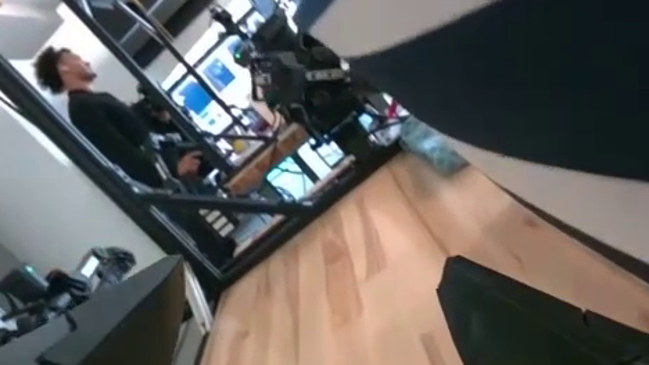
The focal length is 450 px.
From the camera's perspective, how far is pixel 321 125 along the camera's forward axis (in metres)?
0.677

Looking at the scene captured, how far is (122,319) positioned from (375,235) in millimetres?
525

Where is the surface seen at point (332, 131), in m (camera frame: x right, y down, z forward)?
(0.010, -0.078, 0.706)

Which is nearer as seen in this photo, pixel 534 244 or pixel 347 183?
pixel 534 244

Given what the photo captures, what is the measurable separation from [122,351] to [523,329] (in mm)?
67

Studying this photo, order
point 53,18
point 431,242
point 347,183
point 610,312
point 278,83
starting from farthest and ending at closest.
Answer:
point 53,18 → point 347,183 → point 278,83 → point 431,242 → point 610,312

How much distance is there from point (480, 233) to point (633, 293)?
0.157 m

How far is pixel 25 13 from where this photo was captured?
10.471 ft

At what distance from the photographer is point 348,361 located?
0.411 meters

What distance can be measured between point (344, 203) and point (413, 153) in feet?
0.467

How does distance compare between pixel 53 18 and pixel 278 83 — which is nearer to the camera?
pixel 278 83

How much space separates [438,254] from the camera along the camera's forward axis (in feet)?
1.486

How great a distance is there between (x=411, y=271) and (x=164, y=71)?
3.248 meters

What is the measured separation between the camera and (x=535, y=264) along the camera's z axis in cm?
35.6

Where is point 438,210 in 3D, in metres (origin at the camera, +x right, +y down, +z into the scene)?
(0.127, 0.032, 0.521)

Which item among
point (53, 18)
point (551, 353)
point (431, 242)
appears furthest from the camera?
point (53, 18)

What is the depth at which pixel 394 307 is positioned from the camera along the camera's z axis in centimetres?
43.2

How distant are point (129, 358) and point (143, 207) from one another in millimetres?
724

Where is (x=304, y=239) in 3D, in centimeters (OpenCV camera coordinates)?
(-3.5, 9.4, 74.6)

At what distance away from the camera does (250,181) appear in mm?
1665

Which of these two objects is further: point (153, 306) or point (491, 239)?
point (491, 239)

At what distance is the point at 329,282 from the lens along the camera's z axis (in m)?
0.564

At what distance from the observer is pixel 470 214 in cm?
47.2
